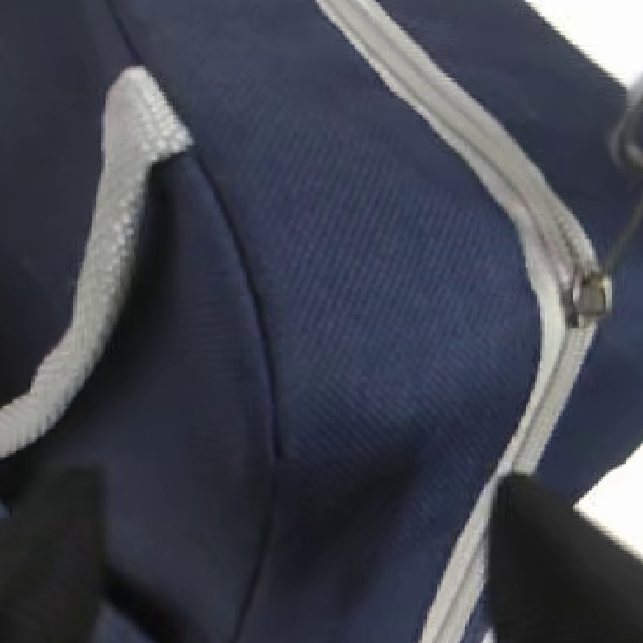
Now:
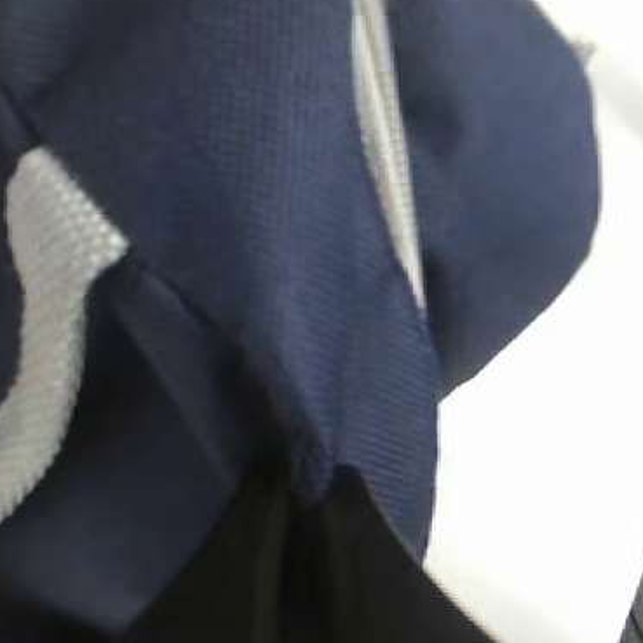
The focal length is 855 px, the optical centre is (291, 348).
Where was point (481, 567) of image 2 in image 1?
out of view
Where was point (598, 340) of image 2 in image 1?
out of view
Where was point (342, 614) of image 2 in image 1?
on the gripper
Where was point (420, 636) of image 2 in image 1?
on the gripper
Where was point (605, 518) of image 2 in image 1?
out of view
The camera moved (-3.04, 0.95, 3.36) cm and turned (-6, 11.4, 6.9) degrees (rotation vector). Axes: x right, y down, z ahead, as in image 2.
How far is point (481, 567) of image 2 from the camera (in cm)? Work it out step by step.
Match in image 1: out of view, so can't triangulate
Estimated depth ~ 37.1 cm
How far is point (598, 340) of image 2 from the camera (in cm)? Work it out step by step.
Match in image 1: out of view, so can't triangulate
Estimated depth ~ 44.0 cm
